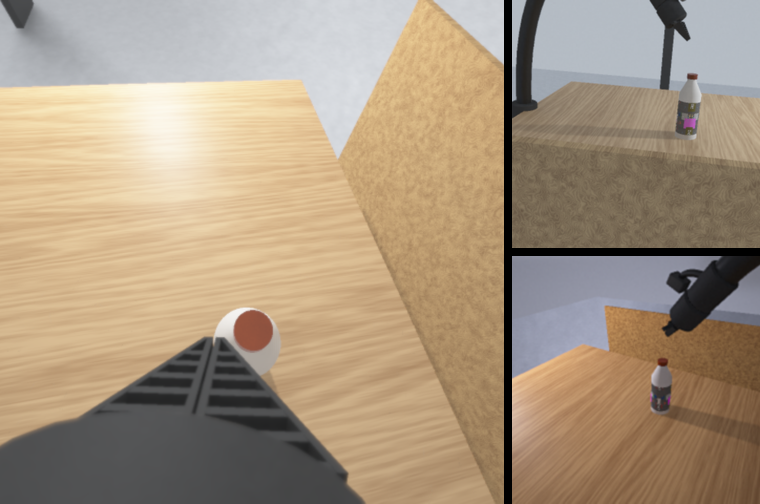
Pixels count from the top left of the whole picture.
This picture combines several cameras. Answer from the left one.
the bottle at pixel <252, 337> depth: 0.190 meters
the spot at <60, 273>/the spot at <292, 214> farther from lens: the spot at <292, 214>
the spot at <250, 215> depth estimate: 0.469 meters
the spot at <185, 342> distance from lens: 0.359 meters
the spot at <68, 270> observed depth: 0.390 meters
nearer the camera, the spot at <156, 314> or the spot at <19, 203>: the spot at <156, 314>
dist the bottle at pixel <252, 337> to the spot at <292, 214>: 0.329 meters
